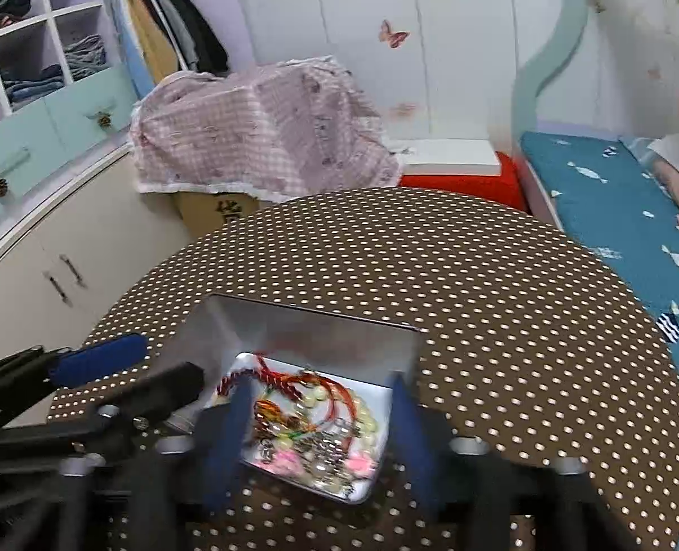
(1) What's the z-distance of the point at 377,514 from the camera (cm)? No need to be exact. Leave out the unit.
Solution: 16
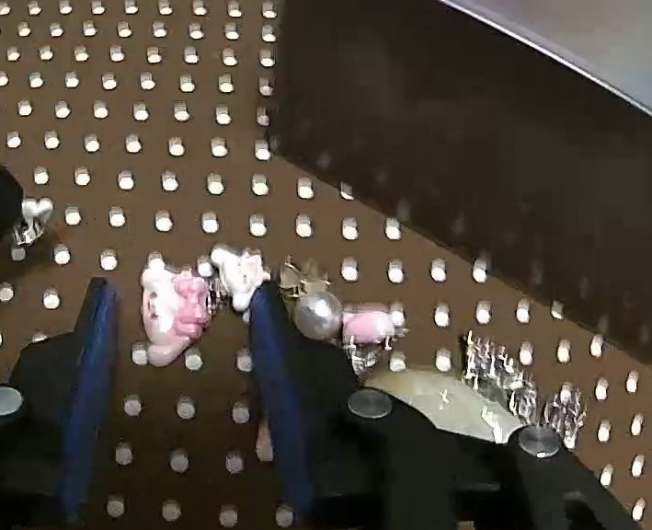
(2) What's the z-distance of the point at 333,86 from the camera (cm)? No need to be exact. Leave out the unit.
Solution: 12
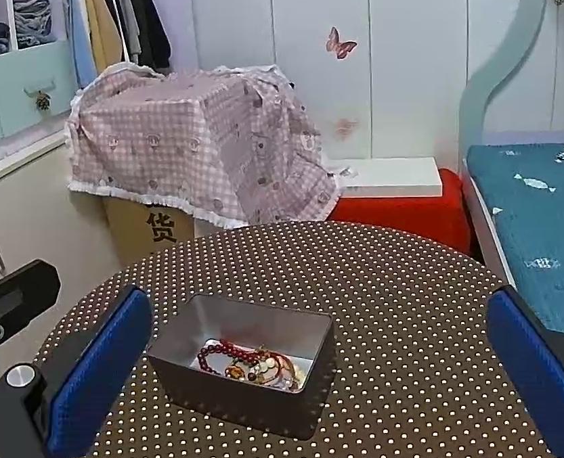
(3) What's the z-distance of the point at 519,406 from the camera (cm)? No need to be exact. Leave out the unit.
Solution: 30
